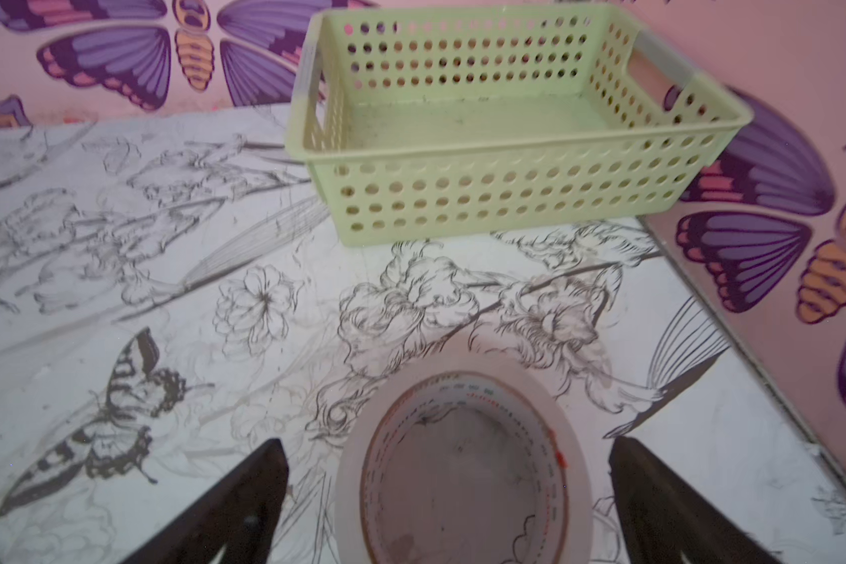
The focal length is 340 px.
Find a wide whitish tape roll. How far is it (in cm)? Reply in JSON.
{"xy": [434, 495], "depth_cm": 16.5}
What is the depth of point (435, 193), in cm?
22.4
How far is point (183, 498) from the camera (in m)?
0.16
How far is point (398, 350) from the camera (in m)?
0.21
